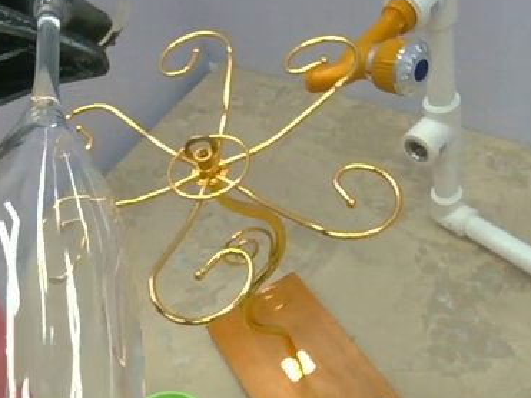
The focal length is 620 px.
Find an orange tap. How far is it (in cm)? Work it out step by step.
Location: (397, 19)
Opposite edges: (314, 92), (413, 7)
Apparent size = √((413 - 314)² + (92 - 7)²) = 130 px
Actual size ≈ 10.1 cm
Depth = focal length · actual size / apparent size = 620 · 10.1 / 130 = 48.2 cm
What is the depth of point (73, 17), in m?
0.27
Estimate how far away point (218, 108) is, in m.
0.96
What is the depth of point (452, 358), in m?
0.62
